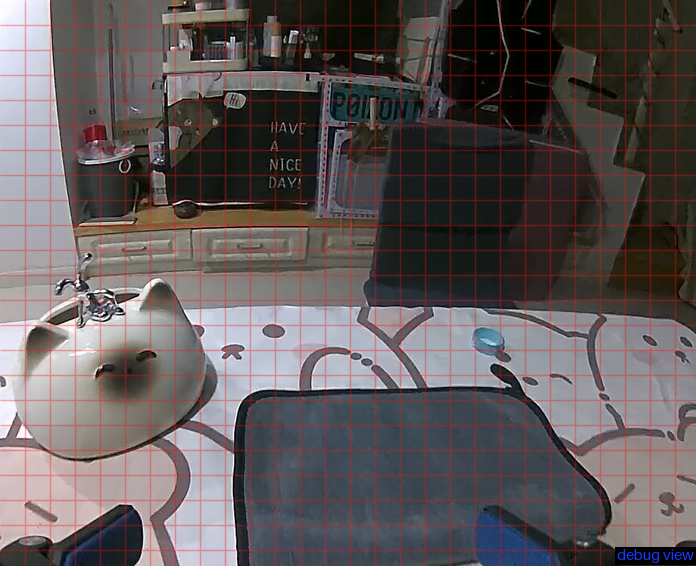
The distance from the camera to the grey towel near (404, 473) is 38.8cm.
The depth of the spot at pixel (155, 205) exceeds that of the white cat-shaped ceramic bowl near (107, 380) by 176.4cm.
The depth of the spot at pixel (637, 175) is 221.1cm.
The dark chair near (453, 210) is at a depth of 124.5cm.
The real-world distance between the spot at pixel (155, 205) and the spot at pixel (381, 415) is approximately 194.2cm.
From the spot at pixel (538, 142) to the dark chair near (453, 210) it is 87.1cm.
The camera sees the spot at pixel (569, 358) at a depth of 57.9cm.
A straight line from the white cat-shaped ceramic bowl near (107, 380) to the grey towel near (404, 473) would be 25.0cm long.
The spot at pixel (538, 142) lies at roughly 185.3cm from the camera.
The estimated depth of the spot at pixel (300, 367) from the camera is 50.6cm.
